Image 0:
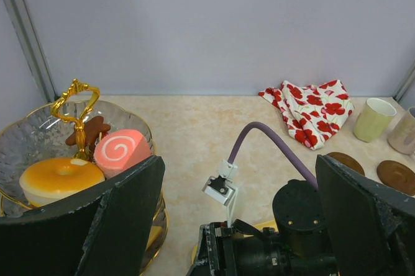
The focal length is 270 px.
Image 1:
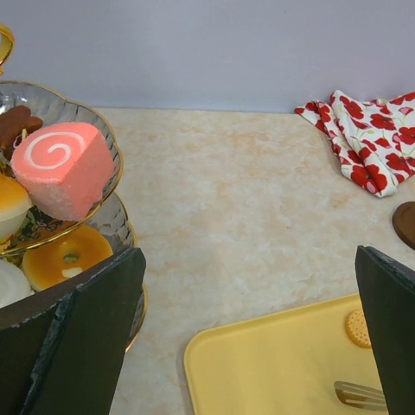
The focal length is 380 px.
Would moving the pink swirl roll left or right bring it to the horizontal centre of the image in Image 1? right
